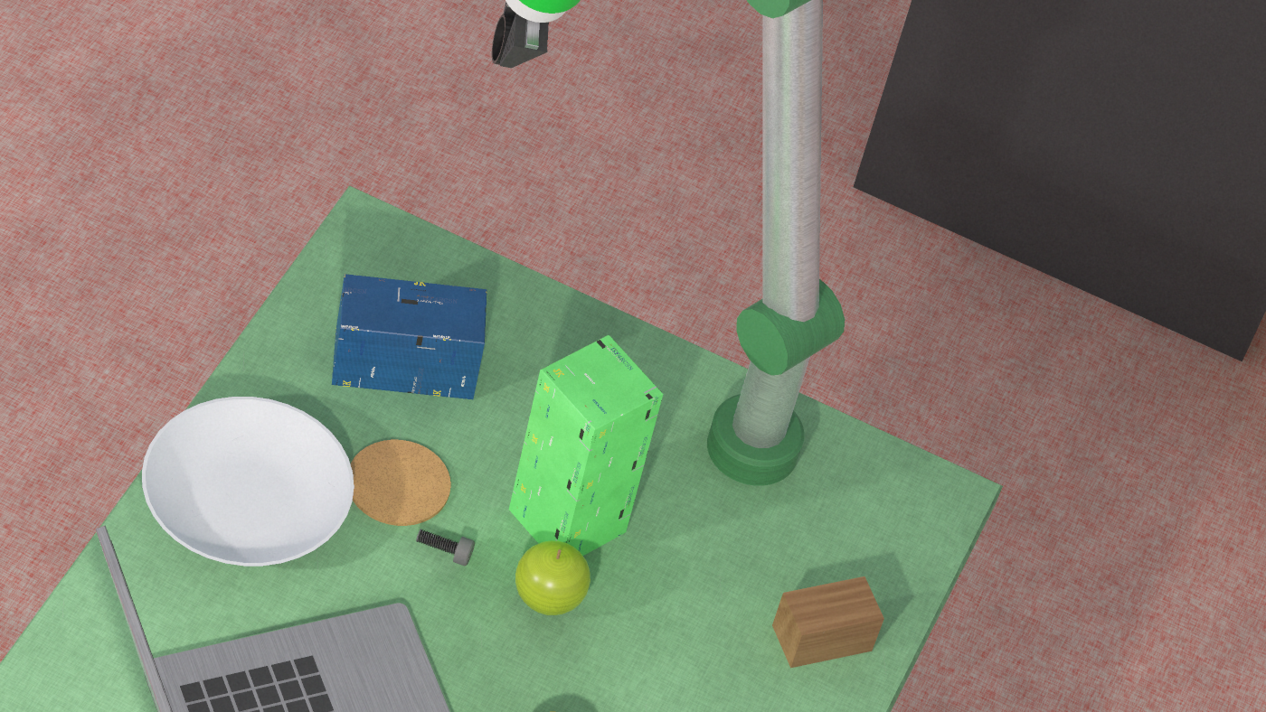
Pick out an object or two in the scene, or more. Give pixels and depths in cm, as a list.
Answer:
- box (585, 447): 283.5 cm
- bowl (248, 481): 295.8 cm

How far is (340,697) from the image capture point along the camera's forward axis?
2.828 metres

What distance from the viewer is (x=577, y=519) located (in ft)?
9.548

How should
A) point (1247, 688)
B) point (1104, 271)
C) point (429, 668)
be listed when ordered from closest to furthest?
point (429, 668) < point (1247, 688) < point (1104, 271)

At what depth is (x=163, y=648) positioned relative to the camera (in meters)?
2.845

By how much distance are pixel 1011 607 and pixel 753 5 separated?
4.129ft

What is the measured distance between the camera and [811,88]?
2763 millimetres

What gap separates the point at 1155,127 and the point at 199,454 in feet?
4.474

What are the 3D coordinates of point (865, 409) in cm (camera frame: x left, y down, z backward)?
(-26.0, 6.0, -395.1)

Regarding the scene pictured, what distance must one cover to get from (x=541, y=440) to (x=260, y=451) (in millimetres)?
254

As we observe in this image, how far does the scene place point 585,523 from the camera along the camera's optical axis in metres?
2.926

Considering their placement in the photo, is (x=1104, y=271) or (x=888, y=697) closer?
(x=888, y=697)

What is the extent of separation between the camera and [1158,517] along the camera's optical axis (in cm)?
392.1

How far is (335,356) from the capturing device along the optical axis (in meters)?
3.010

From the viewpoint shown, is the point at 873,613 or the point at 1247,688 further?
the point at 1247,688

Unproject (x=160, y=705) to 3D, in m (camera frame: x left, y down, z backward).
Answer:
(0.343, 0.254, -2.567)

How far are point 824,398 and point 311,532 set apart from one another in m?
1.138

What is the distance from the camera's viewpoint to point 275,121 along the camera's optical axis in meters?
4.081
